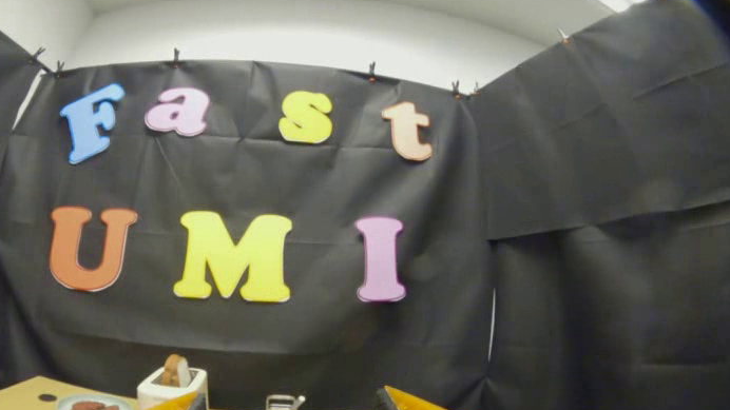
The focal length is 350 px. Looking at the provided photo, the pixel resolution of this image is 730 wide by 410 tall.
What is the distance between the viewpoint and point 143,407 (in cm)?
45.9

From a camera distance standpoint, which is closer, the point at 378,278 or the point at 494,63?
the point at 378,278

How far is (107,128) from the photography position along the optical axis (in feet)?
3.430

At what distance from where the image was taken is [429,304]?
1.066 meters

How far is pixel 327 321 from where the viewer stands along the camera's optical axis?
0.946 metres

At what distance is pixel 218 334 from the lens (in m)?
0.849

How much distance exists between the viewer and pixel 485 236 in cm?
122.2

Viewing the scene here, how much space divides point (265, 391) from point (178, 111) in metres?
1.157

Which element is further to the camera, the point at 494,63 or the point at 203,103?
the point at 494,63

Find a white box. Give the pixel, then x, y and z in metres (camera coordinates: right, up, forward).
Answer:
[172,383], at (-0.397, -0.430, 0.555)

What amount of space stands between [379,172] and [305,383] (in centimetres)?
82.0

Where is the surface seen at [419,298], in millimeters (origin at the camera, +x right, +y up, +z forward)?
(183, -334, 1062)

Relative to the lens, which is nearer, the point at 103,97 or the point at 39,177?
the point at 39,177

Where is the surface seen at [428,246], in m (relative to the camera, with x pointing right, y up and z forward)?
(0.218, -0.151, 1.148)

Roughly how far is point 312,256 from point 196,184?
0.462 meters

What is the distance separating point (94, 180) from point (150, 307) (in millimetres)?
580

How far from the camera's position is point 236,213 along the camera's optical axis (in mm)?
1020

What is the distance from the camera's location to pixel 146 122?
3.543ft
